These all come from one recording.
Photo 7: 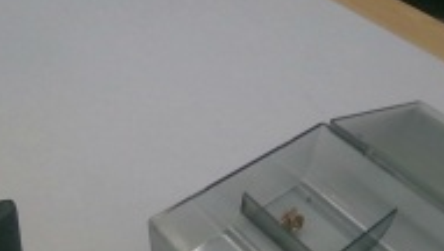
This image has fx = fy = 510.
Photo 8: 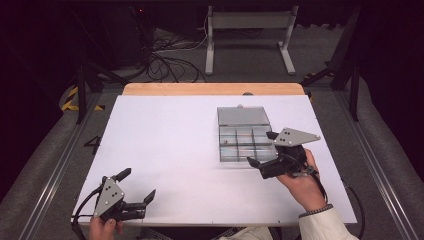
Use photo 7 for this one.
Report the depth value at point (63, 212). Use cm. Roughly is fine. 29 centimetres
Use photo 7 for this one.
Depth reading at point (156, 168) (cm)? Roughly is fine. 32 centimetres
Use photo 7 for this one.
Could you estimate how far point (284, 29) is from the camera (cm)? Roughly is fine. 46 centimetres
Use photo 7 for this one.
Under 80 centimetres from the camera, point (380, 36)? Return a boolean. true
